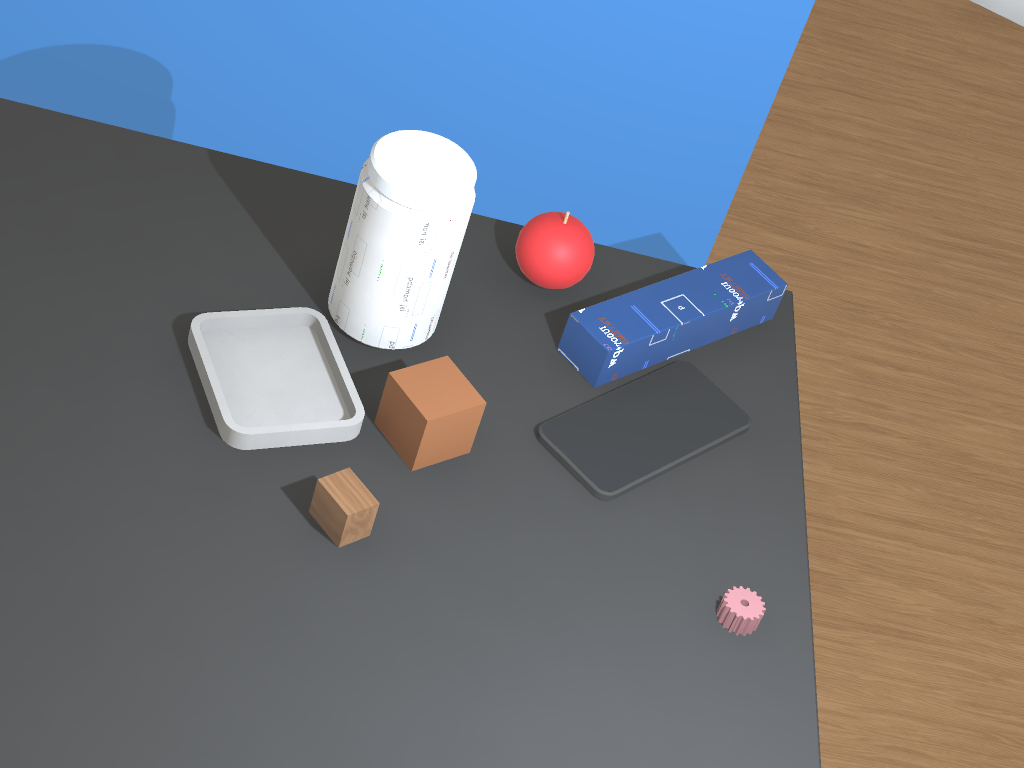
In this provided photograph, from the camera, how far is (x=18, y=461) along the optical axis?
1289 millimetres

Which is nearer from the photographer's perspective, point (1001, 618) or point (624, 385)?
point (624, 385)

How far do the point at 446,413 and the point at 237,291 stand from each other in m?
0.21

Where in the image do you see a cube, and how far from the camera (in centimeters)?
(429,412), 134.6 centimeters

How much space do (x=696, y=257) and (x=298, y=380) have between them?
729 mm

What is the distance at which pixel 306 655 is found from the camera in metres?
1.24

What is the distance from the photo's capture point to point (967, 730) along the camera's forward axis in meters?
2.59

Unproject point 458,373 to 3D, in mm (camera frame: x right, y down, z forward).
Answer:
(-36, -7, 1381)

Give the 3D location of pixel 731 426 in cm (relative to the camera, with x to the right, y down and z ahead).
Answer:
(16.0, 3.1, 147.5)

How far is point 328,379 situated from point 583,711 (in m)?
0.31

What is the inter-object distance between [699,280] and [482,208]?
0.51 metres

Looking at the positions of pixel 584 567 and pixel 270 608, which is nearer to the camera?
pixel 270 608

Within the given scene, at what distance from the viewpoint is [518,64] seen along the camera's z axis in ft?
6.23

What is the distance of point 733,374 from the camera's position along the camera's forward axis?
1531mm

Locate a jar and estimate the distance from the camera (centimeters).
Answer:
[402,239], 137.7 centimeters

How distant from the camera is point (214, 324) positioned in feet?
4.64

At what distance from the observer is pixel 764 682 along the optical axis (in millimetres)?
1314

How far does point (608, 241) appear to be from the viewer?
2.03 metres

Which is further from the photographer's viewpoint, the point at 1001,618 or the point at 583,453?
the point at 1001,618
